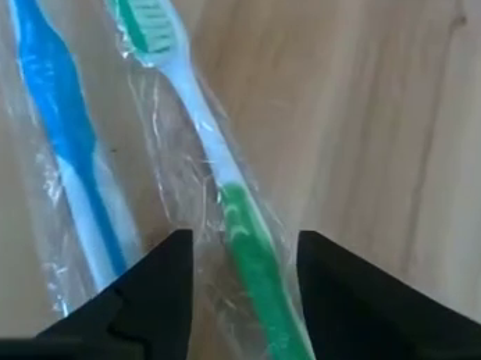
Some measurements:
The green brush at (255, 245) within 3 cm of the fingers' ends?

Yes

